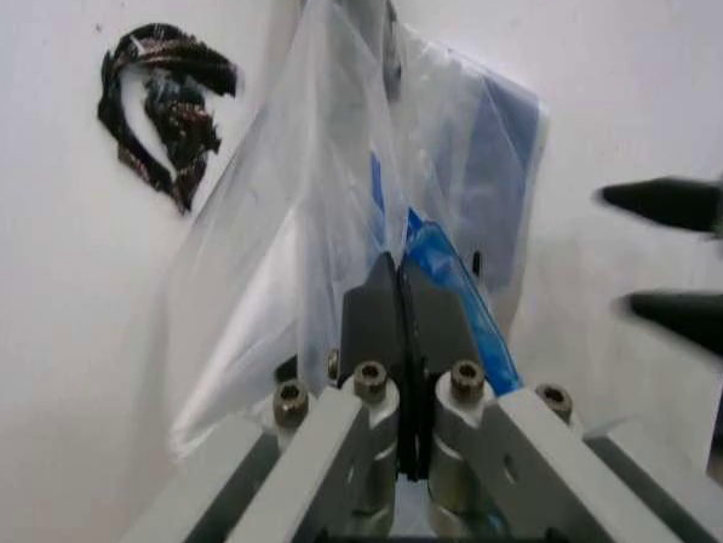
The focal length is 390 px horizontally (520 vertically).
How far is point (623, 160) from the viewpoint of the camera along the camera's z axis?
0.341m

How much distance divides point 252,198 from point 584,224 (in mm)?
276

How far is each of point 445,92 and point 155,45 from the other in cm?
16.7

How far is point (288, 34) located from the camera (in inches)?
8.47

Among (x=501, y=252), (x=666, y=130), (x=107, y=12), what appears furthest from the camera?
(x=666, y=130)

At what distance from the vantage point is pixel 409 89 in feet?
0.813

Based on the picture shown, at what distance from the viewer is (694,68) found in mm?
355

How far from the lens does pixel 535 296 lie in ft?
1.077

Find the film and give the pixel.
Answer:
(337,166)

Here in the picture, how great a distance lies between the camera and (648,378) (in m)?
0.422

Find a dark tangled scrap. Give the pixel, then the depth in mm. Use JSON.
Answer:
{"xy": [162, 106], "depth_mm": 197}

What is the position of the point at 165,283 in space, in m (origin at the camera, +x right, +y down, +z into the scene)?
(-0.106, 0.005, 0.213)

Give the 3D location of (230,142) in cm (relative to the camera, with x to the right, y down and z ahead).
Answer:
(-7.0, -5.2, 21.3)

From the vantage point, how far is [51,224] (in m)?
0.188

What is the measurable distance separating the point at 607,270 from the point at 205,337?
343 millimetres

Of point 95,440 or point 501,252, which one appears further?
point 501,252

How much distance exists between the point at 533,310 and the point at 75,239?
319mm

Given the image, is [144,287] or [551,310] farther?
[551,310]

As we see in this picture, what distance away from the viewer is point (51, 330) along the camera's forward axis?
196 mm
